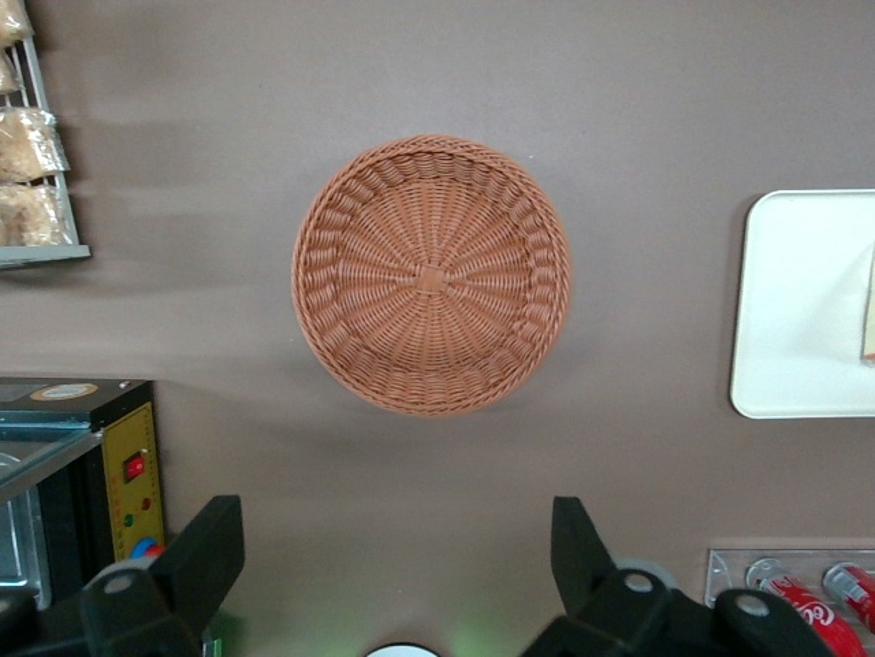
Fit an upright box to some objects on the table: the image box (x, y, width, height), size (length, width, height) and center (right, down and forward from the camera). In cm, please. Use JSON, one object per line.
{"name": "round wicker basket", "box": [293, 136, 277, 280], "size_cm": [28.6, 28.3, 5.5], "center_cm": [-0.7, -5.3, 58.5]}

